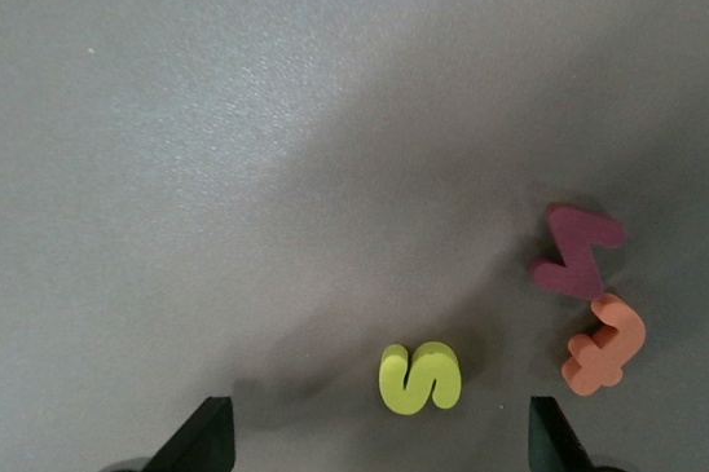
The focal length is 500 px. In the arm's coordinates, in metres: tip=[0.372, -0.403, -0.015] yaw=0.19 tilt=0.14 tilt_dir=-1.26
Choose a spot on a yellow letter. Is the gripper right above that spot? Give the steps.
Yellow letter: pixel (405, 392)
Where the gripper would land: (382, 407)
Offset right in the image: about 0.008 m
Offset up in the image: about 0.014 m
Image right, in the arm's axes = (cos(yaw), sin(yaw)) = (cos(0.19), sin(0.19)) = (0.982, 0.189)
Image up, in the arm's axes = (-sin(yaw), cos(yaw)) = (-0.189, 0.982)
Move = offset right * image right + offset up * image up = 0.008 * (0.982, 0.189) + 0.014 * (-0.189, 0.982) = (0.005, 0.015) m
Goal = tip + move = (0.372, -0.403) + (0.005, 0.015) = (0.377, -0.388) m
Distance to move = sqrt(0.005^2 + 0.015^2) = 0.016 m
Lined up (within 0.02 m)? 0.016 < 0.02, so yes
